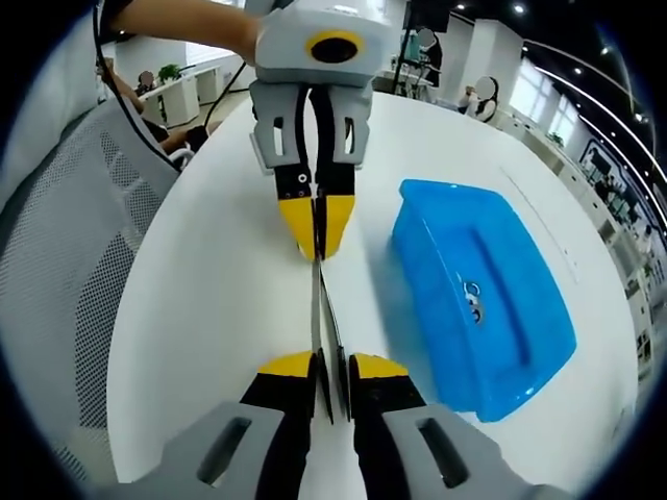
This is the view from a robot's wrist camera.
Is pixel <469, 108> or pixel <412, 127> the nearer one?

pixel <412, 127>

Pixel <412, 127> is how far from pixel <354, 140>?

34.7 cm

Does pixel <354, 140> lie beyond 30 cm of the camera? Reply YES or NO.

NO

